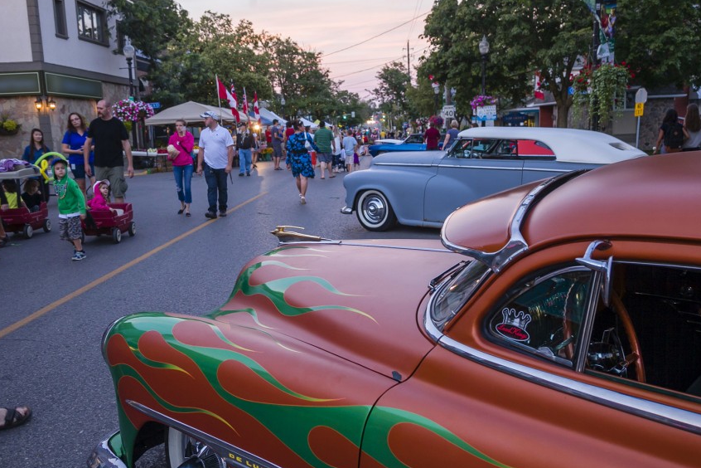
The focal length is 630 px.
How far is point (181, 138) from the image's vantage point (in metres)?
11.6

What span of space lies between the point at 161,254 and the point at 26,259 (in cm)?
192

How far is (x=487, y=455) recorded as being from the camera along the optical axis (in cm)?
162

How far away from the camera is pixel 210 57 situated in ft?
138

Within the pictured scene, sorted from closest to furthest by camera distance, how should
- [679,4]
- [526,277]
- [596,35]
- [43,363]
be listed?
[526,277] → [43,363] → [596,35] → [679,4]

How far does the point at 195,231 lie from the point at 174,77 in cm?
2588

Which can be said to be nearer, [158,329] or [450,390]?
[450,390]

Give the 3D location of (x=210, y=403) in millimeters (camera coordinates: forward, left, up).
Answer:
(2207, 496, -602)

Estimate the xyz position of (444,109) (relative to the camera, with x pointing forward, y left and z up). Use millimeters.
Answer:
(34882, -5174, 6859)

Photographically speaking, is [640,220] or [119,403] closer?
[640,220]

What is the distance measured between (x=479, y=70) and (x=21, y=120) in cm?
1979

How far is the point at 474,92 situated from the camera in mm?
30882

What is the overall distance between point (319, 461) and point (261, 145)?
39.1m

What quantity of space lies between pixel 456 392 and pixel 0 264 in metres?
8.07

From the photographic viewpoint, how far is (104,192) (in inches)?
367

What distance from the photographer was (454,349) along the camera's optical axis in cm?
189

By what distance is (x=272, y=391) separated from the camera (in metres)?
2.06

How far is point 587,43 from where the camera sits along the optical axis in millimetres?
24354

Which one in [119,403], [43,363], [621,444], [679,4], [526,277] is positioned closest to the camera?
[621,444]

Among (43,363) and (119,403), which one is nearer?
(119,403)

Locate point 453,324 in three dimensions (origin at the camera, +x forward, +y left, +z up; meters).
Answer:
(1.92, -0.32, -0.28)

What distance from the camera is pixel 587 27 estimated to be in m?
24.6

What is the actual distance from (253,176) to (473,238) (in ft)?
68.9
